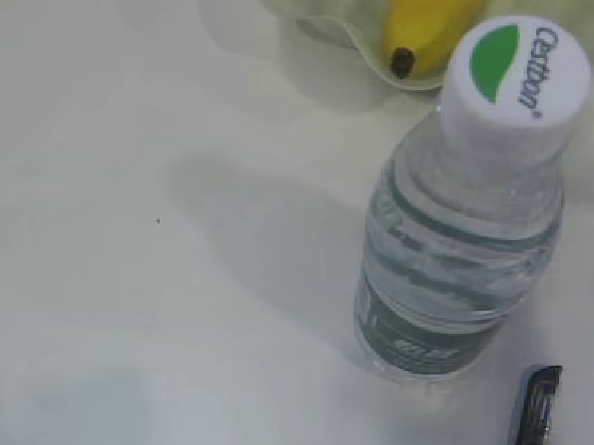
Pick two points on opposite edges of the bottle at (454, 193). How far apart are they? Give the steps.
Physical span: about 5.3 cm
Edges: (384, 165), (556, 234)
Apparent span = sqrt((556 - 384)^2 + (234 - 165)^2) = 185 px
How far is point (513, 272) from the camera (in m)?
0.209
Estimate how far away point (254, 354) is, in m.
0.321
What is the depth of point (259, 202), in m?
0.346
